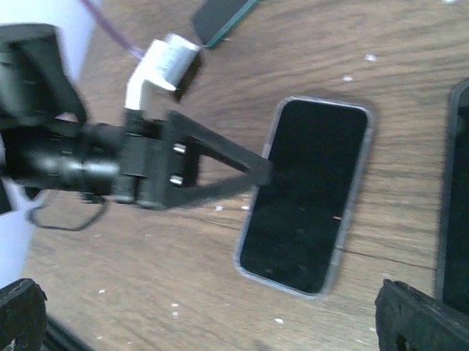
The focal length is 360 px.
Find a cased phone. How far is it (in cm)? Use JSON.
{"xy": [306, 193], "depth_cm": 28.5}
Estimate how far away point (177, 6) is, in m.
0.517
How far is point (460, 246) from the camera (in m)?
0.203
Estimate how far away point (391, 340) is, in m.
0.087
